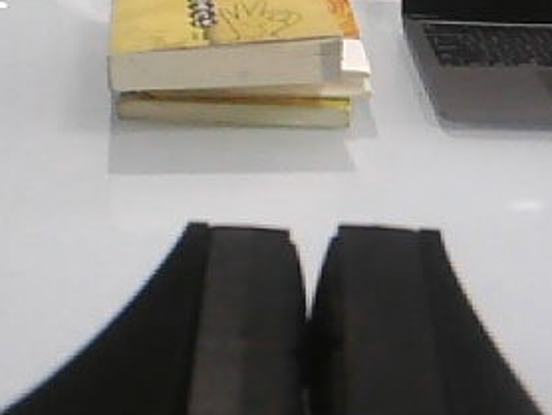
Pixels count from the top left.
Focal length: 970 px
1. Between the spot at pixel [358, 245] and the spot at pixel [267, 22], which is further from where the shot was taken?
The spot at pixel [267, 22].
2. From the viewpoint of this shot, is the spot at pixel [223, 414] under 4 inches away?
Yes.
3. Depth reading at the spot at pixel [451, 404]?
3.4 inches.
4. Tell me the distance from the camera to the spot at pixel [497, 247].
20.3 inches.
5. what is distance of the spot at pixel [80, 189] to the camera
22.3 inches.
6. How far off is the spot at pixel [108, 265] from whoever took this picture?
19.5 inches.
